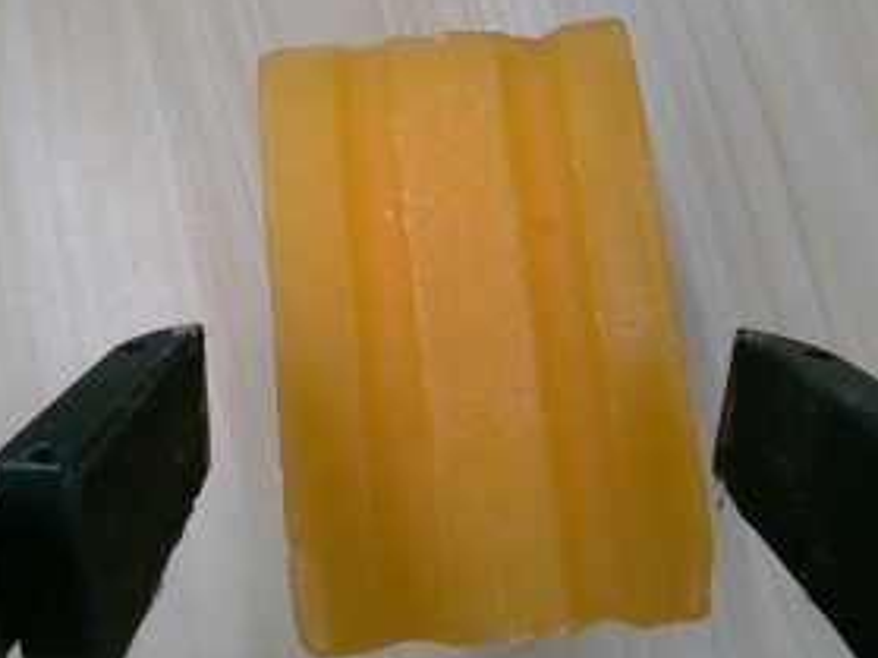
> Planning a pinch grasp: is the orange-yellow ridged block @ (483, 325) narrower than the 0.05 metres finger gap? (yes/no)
no
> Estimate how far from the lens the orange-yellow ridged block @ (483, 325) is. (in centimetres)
11.5
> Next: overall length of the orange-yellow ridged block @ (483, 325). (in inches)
4.1
